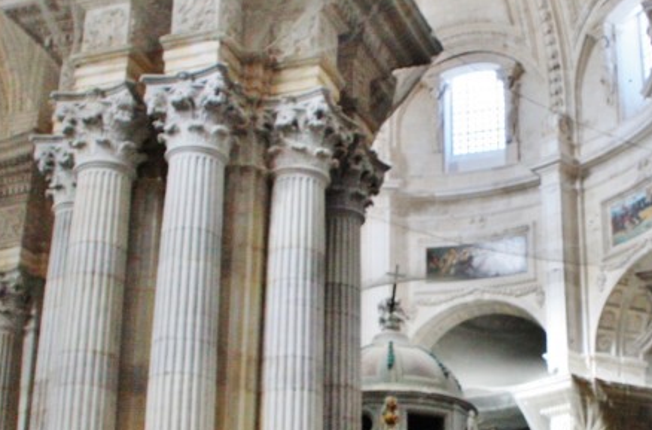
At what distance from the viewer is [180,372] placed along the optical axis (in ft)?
39.8

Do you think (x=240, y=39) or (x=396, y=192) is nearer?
(x=240, y=39)

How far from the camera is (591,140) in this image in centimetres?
2978

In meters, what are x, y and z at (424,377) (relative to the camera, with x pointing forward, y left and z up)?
(28.09, -2.14, -3.52)

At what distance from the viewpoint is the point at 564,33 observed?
31.1 metres

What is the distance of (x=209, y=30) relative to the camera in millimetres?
13333

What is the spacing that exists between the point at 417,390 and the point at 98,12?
1520 cm

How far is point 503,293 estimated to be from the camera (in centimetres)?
3028

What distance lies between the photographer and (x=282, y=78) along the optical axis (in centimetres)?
1382

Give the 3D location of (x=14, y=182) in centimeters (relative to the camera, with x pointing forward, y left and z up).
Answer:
(1864, 427, 43)

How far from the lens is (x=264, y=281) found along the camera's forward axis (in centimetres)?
1316

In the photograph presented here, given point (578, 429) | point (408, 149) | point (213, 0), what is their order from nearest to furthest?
point (213, 0)
point (578, 429)
point (408, 149)

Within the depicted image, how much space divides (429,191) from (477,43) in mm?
3984

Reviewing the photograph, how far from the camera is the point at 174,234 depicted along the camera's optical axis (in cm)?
1268

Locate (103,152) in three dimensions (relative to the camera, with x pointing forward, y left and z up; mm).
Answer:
(13320, 2188, 609)

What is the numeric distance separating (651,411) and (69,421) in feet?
61.7

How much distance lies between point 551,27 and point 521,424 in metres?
9.66

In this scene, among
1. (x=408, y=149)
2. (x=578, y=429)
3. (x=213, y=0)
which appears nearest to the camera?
(x=213, y=0)

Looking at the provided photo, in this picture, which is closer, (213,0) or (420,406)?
(213,0)

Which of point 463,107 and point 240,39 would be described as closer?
point 240,39

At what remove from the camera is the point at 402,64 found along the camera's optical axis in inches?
624

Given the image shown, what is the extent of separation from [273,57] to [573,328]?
1590 centimetres

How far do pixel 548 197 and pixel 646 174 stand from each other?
3001 mm
